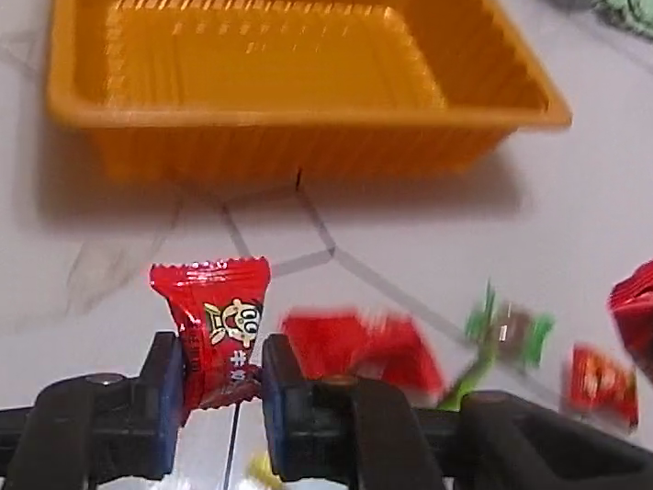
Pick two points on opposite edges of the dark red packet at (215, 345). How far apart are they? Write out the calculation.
Actual size ≈ 3.4 cm
Edges: (209, 262), (220, 405)
Size in the image = √((220 − 209)² + (405 − 262)²) = 143 px
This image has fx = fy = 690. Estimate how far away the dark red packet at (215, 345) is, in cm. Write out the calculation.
Depth = focal length × actual size / size in the image = 690 × 3.4 / 143 = 16.4 cm
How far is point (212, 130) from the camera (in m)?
0.328
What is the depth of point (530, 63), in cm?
37.2
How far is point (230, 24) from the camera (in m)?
0.461
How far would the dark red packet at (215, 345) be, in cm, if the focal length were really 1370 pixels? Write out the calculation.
Depth = focal length × actual size / size in the image = 1370 × 3.4 / 143 = 32.6 cm
